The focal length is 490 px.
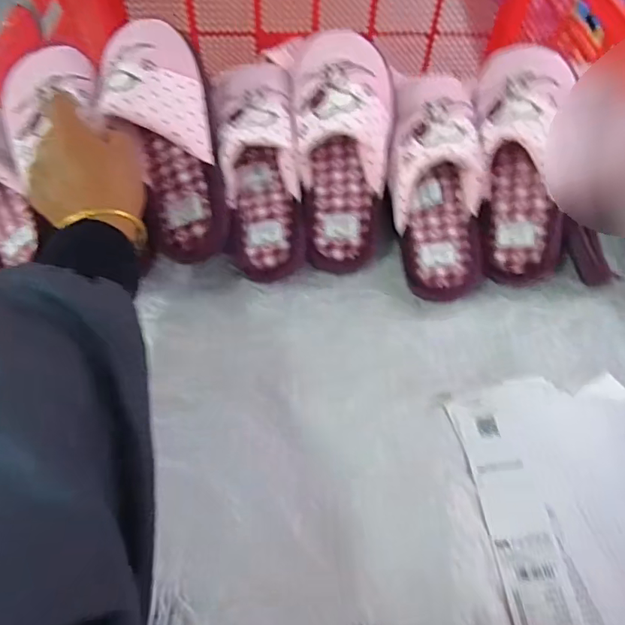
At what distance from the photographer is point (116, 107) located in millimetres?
422

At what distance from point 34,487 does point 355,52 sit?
47.4cm

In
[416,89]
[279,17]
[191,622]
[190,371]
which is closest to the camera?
[191,622]

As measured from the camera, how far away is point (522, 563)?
0.357 metres

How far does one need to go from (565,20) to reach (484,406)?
0.889 metres

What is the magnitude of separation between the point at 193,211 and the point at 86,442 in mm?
271

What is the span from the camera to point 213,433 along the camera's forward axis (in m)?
0.410

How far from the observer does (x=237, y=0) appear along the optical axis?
112.2cm

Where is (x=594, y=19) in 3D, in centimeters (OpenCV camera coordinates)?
(52.8, -54.8, 92.2)

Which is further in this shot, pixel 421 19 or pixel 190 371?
pixel 421 19

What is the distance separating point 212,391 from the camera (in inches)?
17.01

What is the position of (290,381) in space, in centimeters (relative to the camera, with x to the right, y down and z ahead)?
(-2.0, 6.2, 44.2)

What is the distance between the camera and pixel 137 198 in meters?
0.406

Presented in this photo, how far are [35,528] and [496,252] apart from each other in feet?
1.445

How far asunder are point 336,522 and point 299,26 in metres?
1.153

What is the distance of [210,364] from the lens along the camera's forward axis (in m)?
0.447

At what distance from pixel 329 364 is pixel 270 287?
0.106m

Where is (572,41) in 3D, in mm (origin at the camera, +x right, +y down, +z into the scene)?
(501, -523, 950)

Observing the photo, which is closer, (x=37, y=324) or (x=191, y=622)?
(x=37, y=324)

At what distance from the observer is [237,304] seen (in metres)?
0.488

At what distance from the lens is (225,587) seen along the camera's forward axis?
13.60 inches

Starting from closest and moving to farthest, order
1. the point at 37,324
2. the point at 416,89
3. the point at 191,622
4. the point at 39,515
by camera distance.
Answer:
the point at 39,515 < the point at 37,324 < the point at 191,622 < the point at 416,89

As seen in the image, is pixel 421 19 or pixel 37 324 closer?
pixel 37 324
